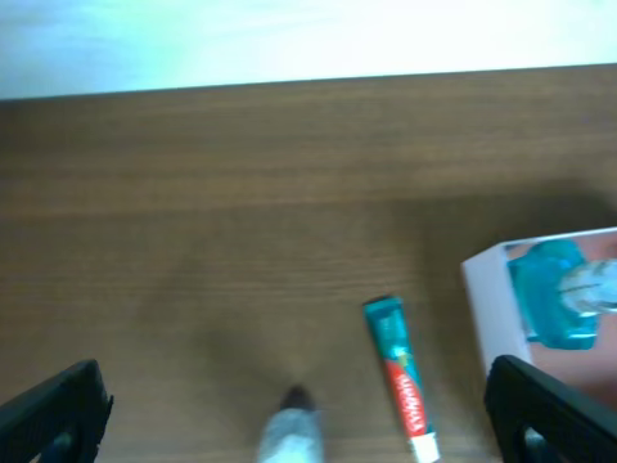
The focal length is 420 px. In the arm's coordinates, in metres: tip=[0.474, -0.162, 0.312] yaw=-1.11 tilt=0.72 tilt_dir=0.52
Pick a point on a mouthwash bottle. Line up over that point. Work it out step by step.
Mouthwash bottle: pixel (571, 288)
Going straight down, the gripper lands at: (315, 354)
Error right in the picture ≈ 0.164 m
Error up in the picture ≈ 0.043 m
Picture right, in the arm's axes = (cos(yaw), sin(yaw)) = (cos(-1.11), sin(-1.11)) = (0.445, -0.896)
Picture up, in the arm's axes = (-sin(yaw), cos(yaw)) = (0.896, 0.445)
Move = error right × picture right + error up × picture up = 0.164 × (0.445, -0.896) + 0.043 × (0.896, 0.445) = (0.112, -0.128) m
New position = tip + move = (0.474, -0.162) + (0.112, -0.128) = (0.586, -0.290) m
Length of the move = √(0.112² + (-0.128)²) = 0.170 m
Lined up already (within 0.02 m)? 0.170 ≥ 0.02, so no
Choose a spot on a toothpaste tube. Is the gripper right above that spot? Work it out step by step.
Toothpaste tube: pixel (382, 309)
Going straight down, the gripper lands at: (315, 354)
Error right in the picture ≈ 0.066 m
Error up in the picture ≈ 0.043 m
Picture right, in the arm's axes = (cos(yaw), sin(yaw)) = (cos(-1.11), sin(-1.11)) = (0.445, -0.896)
Picture up, in the arm's axes = (-sin(yaw), cos(yaw)) = (0.896, 0.445)
Move = error right × picture right + error up × picture up = 0.066 × (0.445, -0.896) + 0.043 × (0.896, 0.445) = (0.068, -0.040) m
New position = tip + move = (0.474, -0.162) + (0.068, -0.040) = (0.542, -0.202) m
Length of the move = √(0.068² + (-0.040)²) = 0.079 m
Lined up (within 0.02 m)? 0.079 ≥ 0.02, so no
